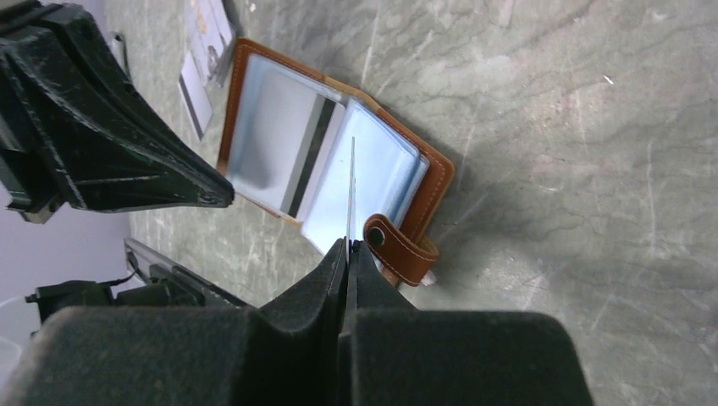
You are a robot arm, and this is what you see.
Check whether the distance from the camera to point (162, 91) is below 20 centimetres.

No.

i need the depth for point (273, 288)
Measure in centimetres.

31.4 centimetres.

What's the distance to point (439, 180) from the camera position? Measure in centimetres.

17.0 centimetres.

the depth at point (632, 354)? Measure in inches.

5.1 inches.

